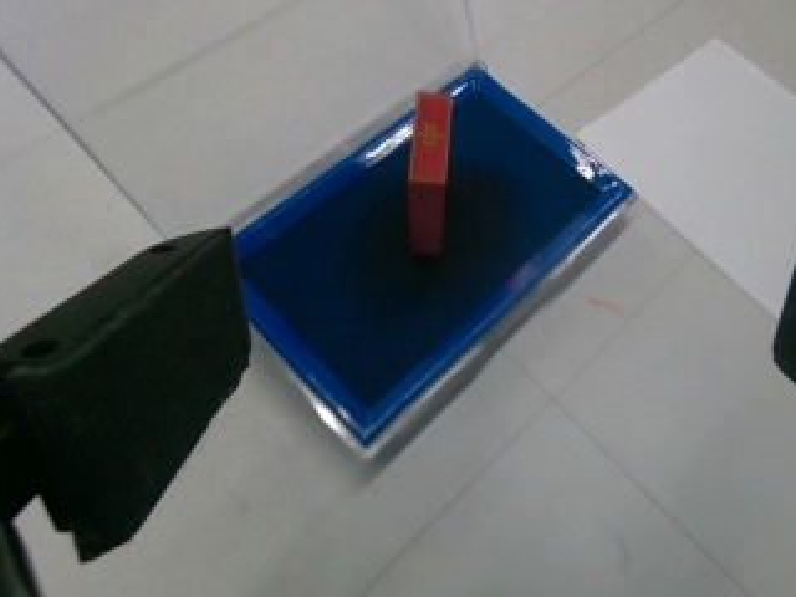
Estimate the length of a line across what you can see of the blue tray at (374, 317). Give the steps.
Actual size ≈ 13.0 cm
Edges: (285, 358), (570, 142)
Size in the image = √((570 - 285)² + (358 - 142)²) = 358 px
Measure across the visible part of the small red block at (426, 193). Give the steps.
Actual size ≈ 5.1 cm
Edges: (423, 255), (433, 93)
Size in the image = √((433 - 423)² + (255 - 93)²) = 162 px
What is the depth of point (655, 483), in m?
0.175
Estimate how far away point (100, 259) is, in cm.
18.9
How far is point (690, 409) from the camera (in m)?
0.186
